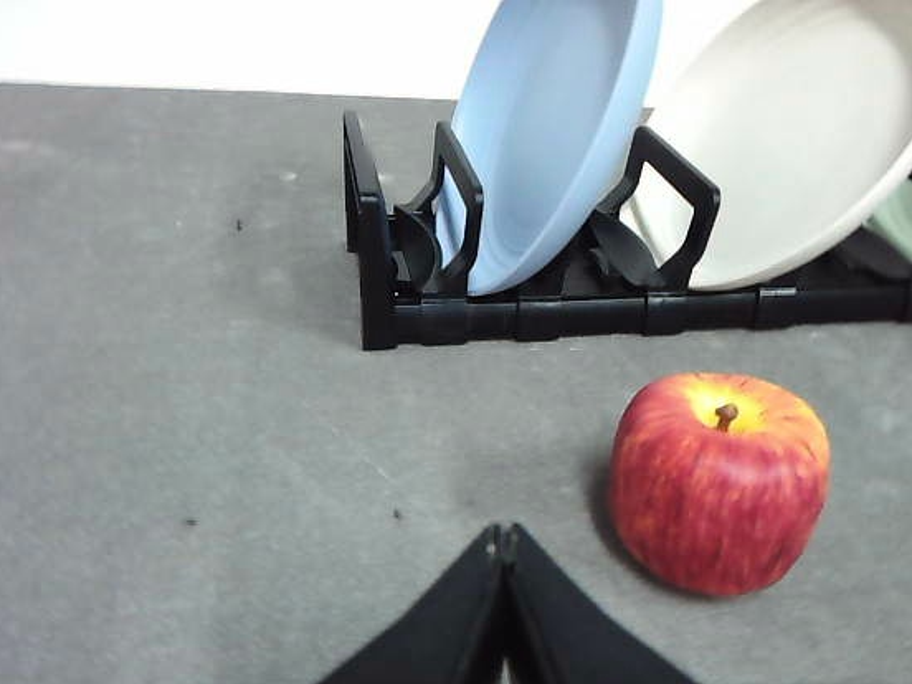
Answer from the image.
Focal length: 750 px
Operator: Quick one: fingertip distance to the black plate rack at (602,288) in millimeters?
Robot: 320 mm.
Operator: Quick one: fingertip distance to the red apple at (719,455) in millimeters?
Robot: 122 mm.
Operator: Quick one: fingertip distance to the blue plate at (547,111) in millimeters?
Robot: 334 mm.
